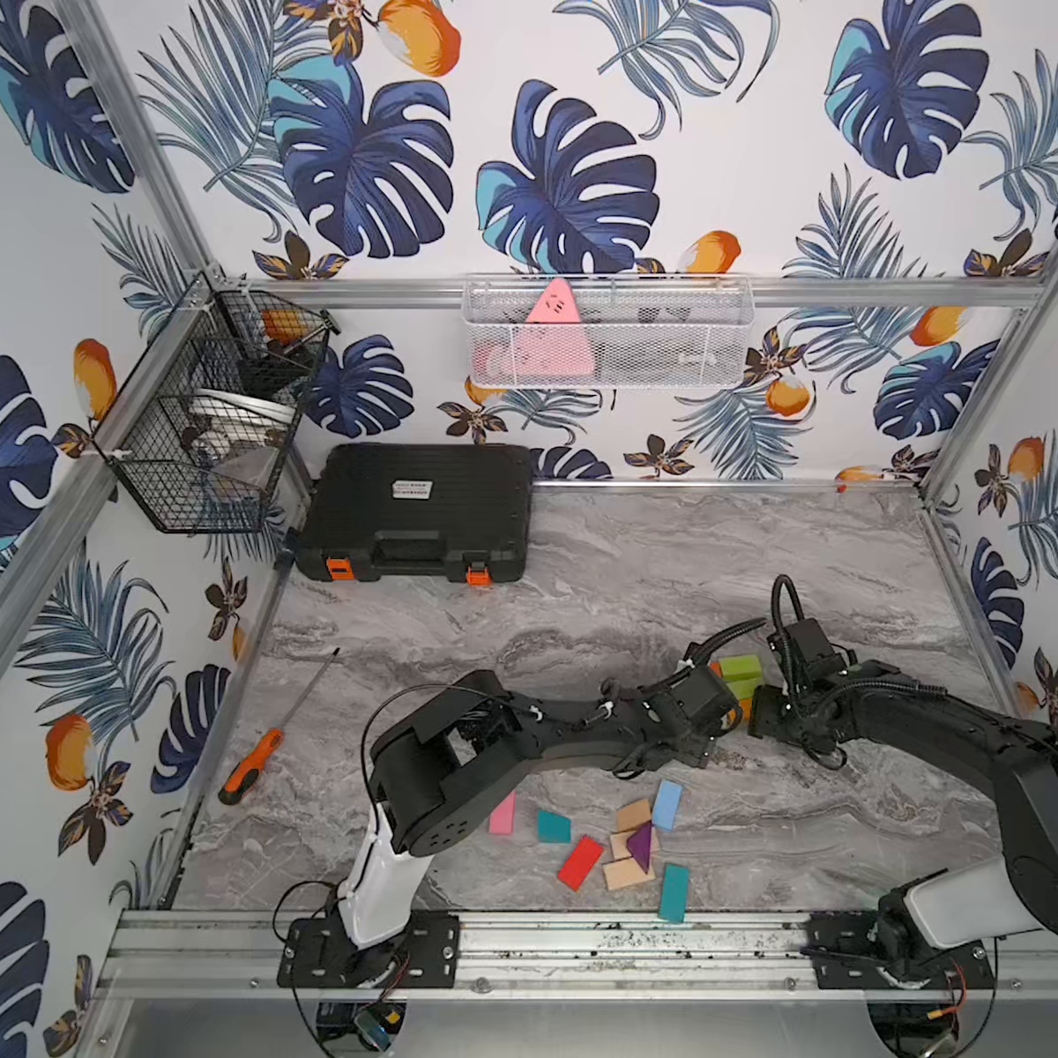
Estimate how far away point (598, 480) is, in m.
1.279
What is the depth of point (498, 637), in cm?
103.9
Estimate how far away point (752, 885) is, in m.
0.812
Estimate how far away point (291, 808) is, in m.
0.871
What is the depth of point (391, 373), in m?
1.095
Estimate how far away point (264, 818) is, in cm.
86.0
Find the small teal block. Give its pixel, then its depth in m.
(554, 827), 0.857 m
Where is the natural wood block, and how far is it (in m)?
(623, 873), 0.811 m
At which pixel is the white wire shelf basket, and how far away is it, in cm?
(696, 329), 86.3 cm
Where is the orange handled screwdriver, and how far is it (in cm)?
(239, 782), 86.5 cm
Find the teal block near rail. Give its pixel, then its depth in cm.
(672, 902), 79.5 cm
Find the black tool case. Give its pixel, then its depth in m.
(392, 513), 1.118 m
